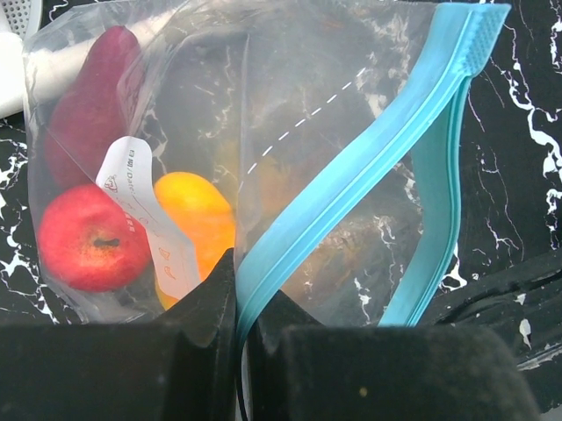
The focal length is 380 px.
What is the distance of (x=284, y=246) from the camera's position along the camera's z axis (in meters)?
0.09

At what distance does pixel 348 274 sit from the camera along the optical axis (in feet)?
1.11

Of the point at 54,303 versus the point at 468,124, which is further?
the point at 468,124

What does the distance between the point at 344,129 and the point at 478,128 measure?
0.13m

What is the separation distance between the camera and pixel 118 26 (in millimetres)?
280

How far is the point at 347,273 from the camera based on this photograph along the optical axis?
0.34 metres

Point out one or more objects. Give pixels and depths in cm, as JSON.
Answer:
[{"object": "zipper", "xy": [356, 166], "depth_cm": 9.3}, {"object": "red apple", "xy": [92, 239], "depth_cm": 24.1}, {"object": "zip-top bag", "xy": [303, 79], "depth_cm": 32.3}]

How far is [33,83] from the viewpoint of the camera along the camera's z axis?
0.847 ft

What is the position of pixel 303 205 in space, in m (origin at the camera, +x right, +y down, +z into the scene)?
(0.005, -0.001, 0.094)

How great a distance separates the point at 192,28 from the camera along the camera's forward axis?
0.30m

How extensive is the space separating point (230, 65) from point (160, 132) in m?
0.08

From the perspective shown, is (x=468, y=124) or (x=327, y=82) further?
(x=468, y=124)

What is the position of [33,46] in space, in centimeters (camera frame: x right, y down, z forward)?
(-18.2, -12.1, 26.3)

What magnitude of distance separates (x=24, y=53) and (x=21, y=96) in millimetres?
30

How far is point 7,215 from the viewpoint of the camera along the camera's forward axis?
277 mm

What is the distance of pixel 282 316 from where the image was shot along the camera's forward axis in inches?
3.26

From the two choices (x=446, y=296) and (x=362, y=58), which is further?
(x=446, y=296)

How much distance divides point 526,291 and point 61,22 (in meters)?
0.47
